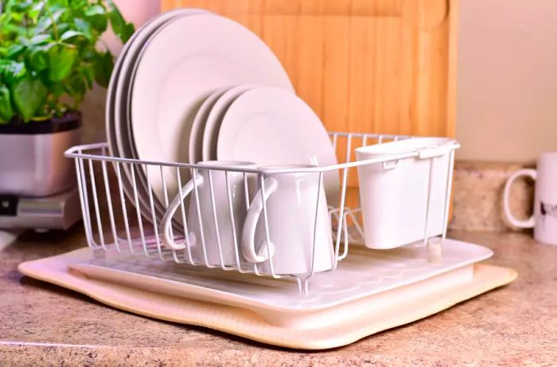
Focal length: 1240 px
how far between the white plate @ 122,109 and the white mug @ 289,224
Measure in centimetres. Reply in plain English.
Straight-line distance, the white plate @ 122,109 to the white mug @ 289,224: 28.8 centimetres.

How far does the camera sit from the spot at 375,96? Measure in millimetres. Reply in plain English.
The spot at 375,96 has a depth from the camera of 1735 millimetres.

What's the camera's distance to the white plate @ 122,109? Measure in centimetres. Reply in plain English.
The distance from the camera to the white plate @ 122,109 is 144.7 centimetres.

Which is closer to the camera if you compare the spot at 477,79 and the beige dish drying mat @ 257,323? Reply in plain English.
The nearer to the camera, of the spot at 477,79 and the beige dish drying mat @ 257,323, is the beige dish drying mat @ 257,323.

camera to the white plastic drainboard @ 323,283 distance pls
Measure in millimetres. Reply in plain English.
The depth of the white plastic drainboard @ 323,283 is 1356 millimetres.

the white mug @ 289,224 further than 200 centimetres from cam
no

